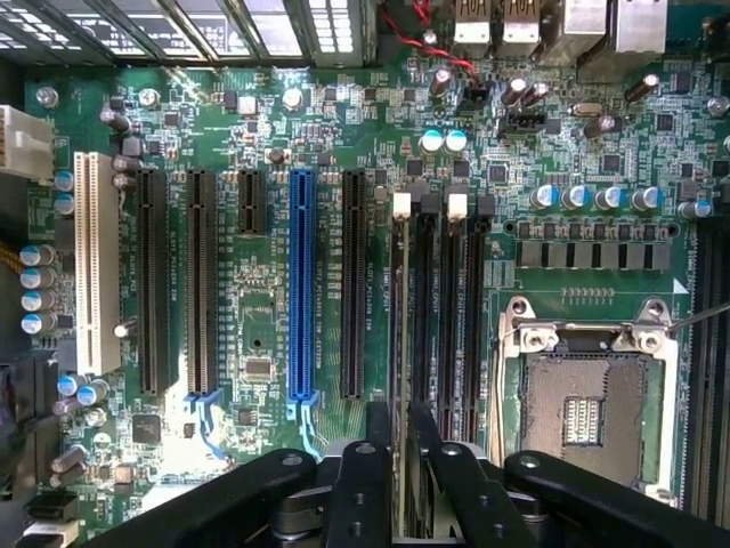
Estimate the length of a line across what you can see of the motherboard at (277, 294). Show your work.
Physical size ~ 26.7 cm
Edges: (32, 303), (694, 281)
Size in the image = sqrt((694 - 32)**2 + (303 - 281)**2) = 662 px
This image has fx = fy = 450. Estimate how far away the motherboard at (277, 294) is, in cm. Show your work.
Distance from the camera = focal length * physical size / size in the image = 450 * 26.7 / 662 = 18.1 cm
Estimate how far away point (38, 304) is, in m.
0.177
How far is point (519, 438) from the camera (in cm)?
18.5
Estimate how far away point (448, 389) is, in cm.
18.3
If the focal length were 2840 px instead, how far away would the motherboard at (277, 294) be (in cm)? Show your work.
Distance from the camera = focal length * physical size / size in the image = 2840 * 26.7 / 662 = 114.5 cm
